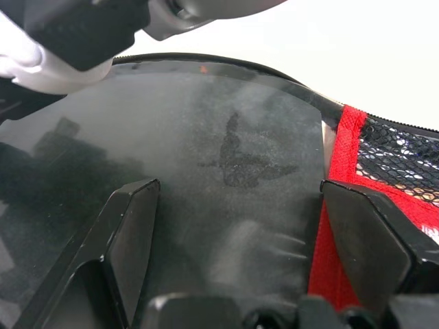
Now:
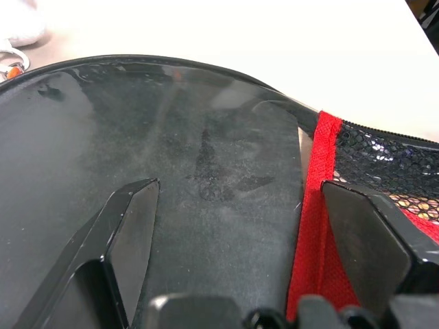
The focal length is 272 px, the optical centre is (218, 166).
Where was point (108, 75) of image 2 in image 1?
[136, 66]
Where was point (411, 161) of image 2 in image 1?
[437, 156]
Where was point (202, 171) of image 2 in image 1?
[226, 159]
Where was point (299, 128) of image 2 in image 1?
[323, 121]
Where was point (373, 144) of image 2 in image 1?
[398, 138]
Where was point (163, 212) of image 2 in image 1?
[188, 197]
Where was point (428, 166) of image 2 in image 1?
out of view
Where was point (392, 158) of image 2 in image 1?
[417, 153]
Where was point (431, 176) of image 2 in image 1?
out of view
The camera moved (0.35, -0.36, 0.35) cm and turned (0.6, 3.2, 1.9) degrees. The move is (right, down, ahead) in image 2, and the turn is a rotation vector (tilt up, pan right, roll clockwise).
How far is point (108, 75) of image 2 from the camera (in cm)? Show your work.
Match in image 1: (136, 66)
Lens distortion: small
Without the rotation = (136, 66) rotated by (-0.6, -3.2, -1.9) degrees = (116, 70)
Disparity in x = 116 − 108 = 8 px, too small to triangulate
Depth by eye ≈ 15.6 cm
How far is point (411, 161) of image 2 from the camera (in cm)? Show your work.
Match in image 1: (437, 156)
Lens distortion: too large to triangulate
Depth by eye ≈ 11.9 cm
